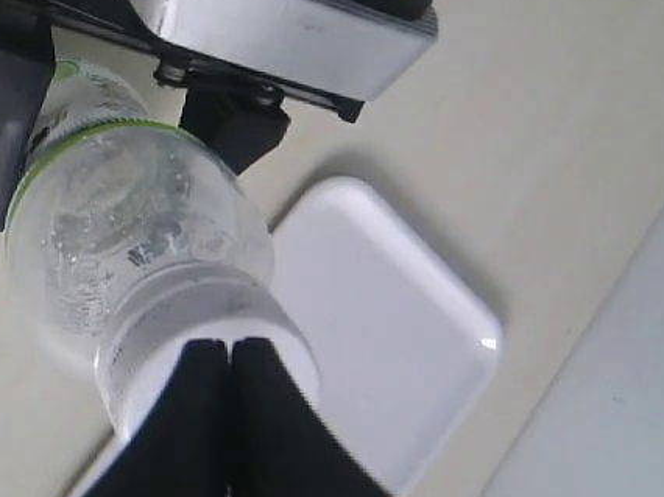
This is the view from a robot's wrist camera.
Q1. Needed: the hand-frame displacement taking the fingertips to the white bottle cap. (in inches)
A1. 0 inches to the left, 0 inches up and 1 inch forward

